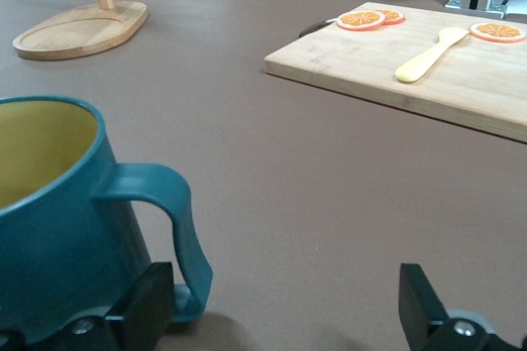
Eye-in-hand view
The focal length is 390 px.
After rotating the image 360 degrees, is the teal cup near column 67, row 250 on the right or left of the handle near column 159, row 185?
left
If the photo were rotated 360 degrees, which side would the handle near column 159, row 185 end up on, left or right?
left
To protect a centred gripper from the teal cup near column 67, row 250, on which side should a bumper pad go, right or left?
left
